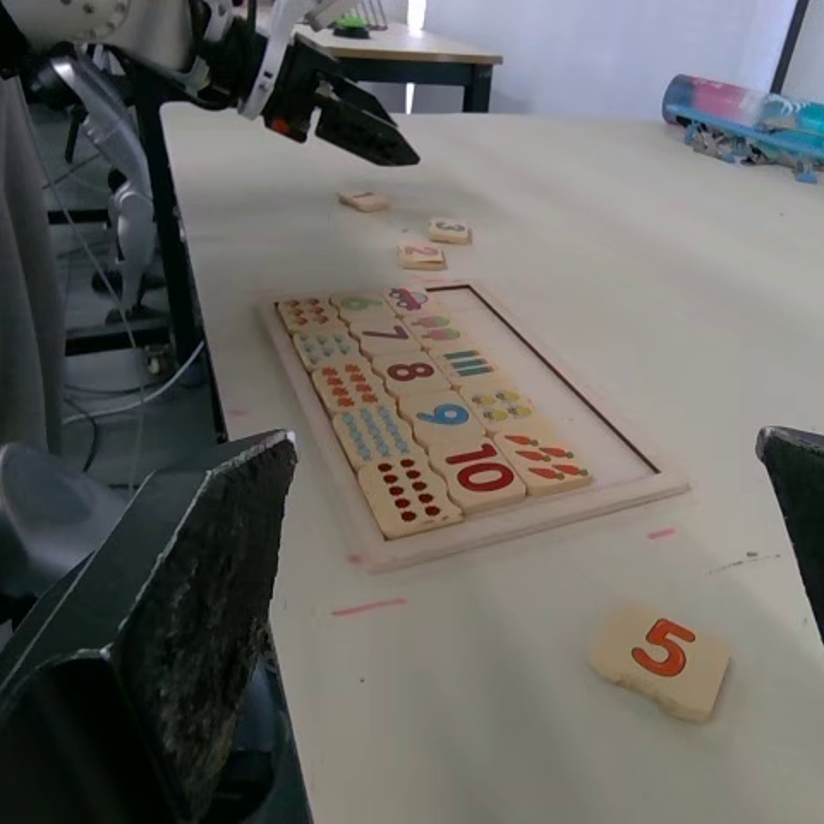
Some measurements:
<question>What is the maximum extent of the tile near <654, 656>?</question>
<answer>About 36 mm.</answer>
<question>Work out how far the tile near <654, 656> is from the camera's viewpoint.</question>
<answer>About 193 mm.</answer>
